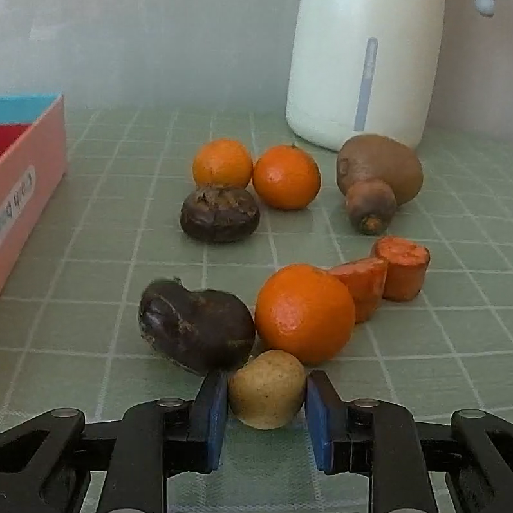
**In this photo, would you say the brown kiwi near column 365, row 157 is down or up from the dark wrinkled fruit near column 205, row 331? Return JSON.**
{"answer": "up"}

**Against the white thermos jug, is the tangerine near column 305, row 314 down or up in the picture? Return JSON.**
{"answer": "down"}

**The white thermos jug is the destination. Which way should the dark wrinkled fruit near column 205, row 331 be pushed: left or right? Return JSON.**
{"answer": "right"}

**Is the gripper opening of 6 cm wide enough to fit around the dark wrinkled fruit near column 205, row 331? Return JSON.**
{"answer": true}

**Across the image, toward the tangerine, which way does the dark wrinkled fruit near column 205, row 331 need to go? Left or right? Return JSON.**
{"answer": "right"}

